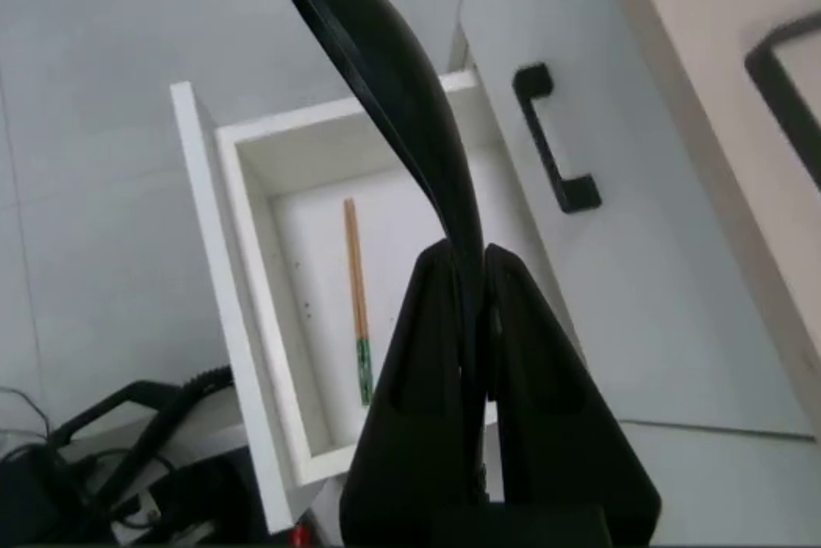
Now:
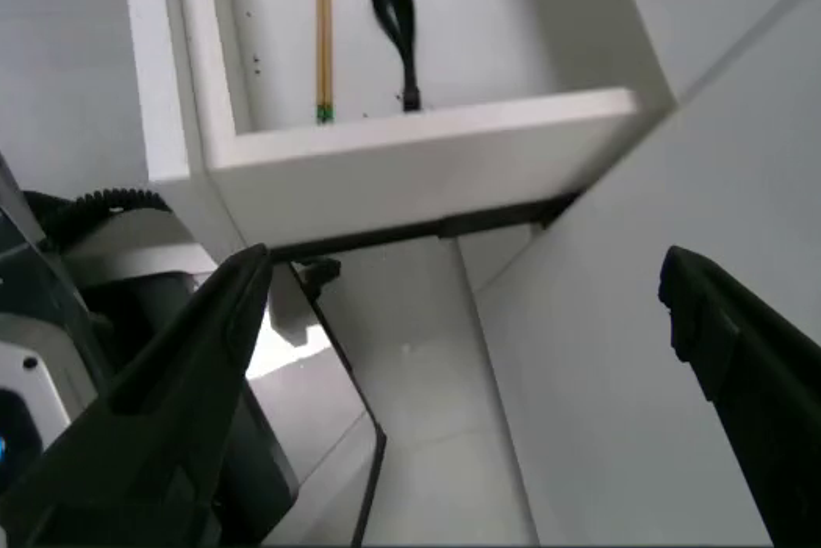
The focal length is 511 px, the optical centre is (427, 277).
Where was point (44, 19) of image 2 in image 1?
[117, 179]
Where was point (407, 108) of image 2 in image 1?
hidden
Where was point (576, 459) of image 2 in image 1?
out of view
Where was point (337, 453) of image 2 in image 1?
out of view
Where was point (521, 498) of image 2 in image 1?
out of view
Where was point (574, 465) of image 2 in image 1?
out of view
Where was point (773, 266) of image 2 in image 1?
out of view
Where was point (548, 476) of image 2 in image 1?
out of view
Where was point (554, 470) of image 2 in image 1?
out of view
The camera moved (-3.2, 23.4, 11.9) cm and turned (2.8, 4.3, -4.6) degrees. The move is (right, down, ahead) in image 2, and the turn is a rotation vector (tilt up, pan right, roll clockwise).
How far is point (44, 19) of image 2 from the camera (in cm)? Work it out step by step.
Match in image 1: (117, 179)
Lens distortion: small
Without the rotation = (117, 179) rotated by (-2.8, -4.3, 4.6) degrees = (74, 173)
Shift in y = 173 - 19 = 154 px
Pixels from centre = 173 - 277 = -104 px
Depth = (focal length * move down - pixels from centre * move ahead) / shift = (511 * 23.4 - (-104) * 11.9) / 154 = (11957.4 - (-1237.6)) / 154 = 13195 / 154 = 85.7 cm
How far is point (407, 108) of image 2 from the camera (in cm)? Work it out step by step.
Match in image 1: hidden, so can't triangulate
Depth by eye ≈ 44.8 cm
